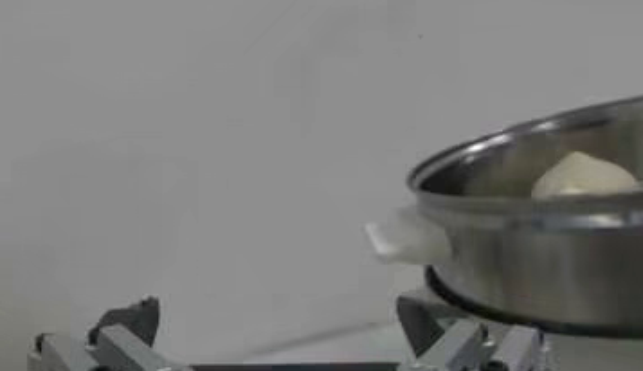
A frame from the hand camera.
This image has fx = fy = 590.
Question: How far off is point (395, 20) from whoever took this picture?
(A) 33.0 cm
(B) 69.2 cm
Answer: (B)

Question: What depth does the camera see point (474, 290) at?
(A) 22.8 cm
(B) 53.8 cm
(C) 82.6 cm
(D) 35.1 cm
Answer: (D)

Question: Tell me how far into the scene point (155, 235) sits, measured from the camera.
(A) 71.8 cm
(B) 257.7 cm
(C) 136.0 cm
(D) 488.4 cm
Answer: (A)

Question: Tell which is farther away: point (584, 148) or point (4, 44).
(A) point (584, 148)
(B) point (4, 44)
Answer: (B)

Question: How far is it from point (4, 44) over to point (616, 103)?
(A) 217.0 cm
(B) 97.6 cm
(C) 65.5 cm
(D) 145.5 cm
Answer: (C)

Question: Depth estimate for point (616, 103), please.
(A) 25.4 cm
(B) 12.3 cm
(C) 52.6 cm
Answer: (C)

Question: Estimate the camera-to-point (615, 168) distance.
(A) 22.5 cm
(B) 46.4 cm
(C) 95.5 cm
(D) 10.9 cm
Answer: (B)

